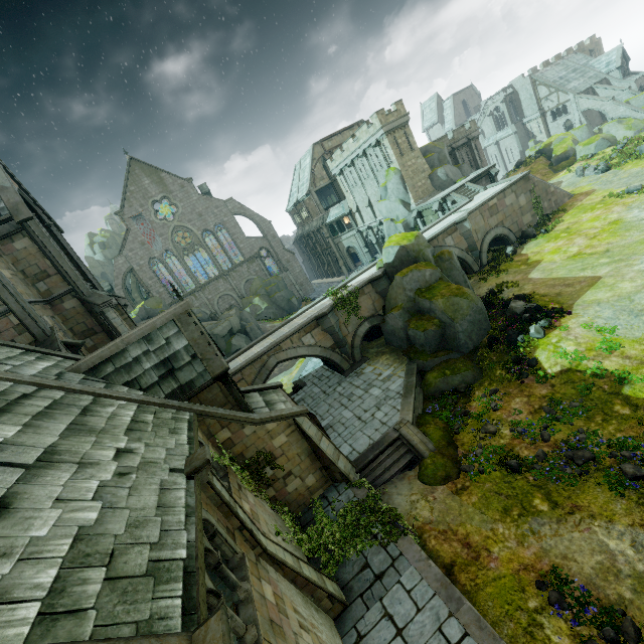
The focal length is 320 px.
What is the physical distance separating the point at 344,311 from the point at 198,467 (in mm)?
16746

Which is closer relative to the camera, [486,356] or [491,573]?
[491,573]

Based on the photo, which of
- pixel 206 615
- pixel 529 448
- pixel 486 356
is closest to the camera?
pixel 206 615

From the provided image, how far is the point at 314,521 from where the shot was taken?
13.4 meters

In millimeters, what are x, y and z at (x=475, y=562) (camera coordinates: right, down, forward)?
(4821, 7572, 10117)

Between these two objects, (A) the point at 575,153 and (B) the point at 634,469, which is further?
(A) the point at 575,153

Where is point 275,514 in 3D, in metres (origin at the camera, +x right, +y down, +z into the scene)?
(-1.89, 7.78, 13.00)

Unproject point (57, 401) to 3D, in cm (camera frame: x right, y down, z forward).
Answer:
(-792, 240, 966)

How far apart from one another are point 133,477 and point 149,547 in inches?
86.4

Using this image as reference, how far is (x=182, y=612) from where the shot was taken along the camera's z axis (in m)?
4.49

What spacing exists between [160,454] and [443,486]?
1088cm

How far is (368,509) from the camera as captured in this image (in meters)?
12.6

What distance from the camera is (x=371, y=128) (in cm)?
3644

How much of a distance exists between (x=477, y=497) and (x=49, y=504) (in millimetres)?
12897

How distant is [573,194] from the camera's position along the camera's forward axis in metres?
32.2

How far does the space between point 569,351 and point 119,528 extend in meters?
17.9

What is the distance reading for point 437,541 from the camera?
1122 cm

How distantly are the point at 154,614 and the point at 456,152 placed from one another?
163 feet

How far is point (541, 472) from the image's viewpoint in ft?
38.2

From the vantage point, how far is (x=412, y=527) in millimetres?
12086

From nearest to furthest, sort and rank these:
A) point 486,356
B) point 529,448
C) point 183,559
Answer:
point 183,559 → point 529,448 → point 486,356

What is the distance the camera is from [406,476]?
567 inches

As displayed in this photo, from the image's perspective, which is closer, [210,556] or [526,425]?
[210,556]
